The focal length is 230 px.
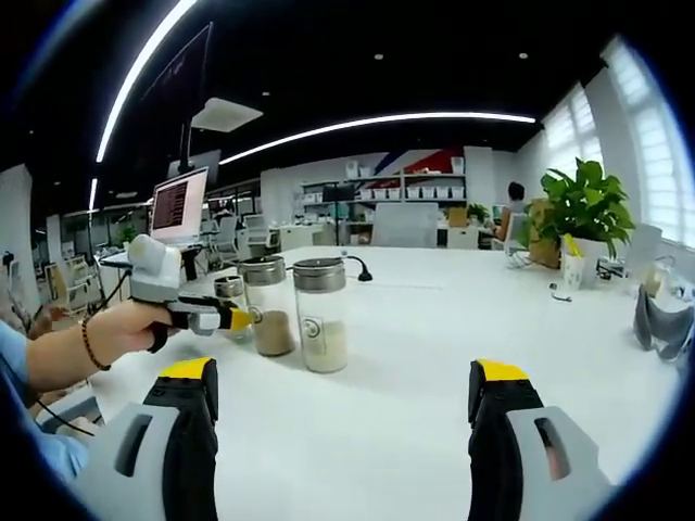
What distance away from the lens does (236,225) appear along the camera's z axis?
2939mm

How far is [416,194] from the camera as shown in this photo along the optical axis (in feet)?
15.541

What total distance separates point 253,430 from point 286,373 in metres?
0.089

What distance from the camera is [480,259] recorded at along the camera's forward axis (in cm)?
77.1

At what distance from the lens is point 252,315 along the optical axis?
26.1cm

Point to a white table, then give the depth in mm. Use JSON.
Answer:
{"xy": [434, 357], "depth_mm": 248}

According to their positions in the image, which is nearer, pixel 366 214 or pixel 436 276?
pixel 436 276

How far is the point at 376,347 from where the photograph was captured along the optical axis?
11.20 inches

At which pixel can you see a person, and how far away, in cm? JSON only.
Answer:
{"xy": [510, 212], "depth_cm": 195.5}

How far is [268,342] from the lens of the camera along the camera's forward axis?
0.264 m

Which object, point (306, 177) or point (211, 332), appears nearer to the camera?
point (211, 332)

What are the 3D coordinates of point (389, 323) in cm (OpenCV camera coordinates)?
(7.0, 10.3, 35.1)

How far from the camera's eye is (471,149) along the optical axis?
4.097m

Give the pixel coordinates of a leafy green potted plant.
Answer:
[584,212]

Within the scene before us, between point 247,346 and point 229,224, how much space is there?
3.065 m

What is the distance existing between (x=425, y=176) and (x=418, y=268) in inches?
179.68

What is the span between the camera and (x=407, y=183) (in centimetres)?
483.7

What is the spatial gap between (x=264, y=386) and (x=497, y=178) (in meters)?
5.386

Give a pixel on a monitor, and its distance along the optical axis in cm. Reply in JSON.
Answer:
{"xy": [179, 203], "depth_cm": 61.3}

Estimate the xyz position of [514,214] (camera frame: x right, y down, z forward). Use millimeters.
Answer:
(1713, -458, 1832)

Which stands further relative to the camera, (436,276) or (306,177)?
(306,177)
